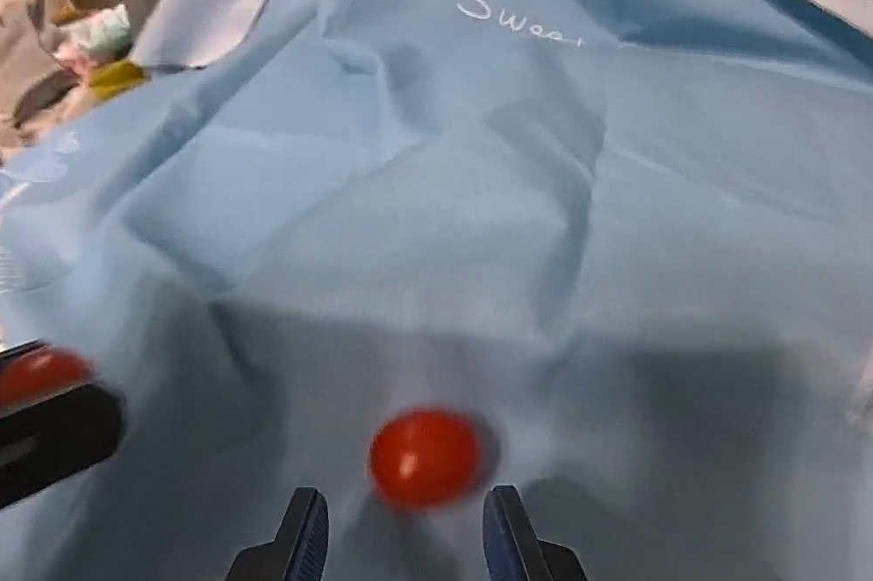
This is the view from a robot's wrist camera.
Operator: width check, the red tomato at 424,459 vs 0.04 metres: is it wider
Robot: No
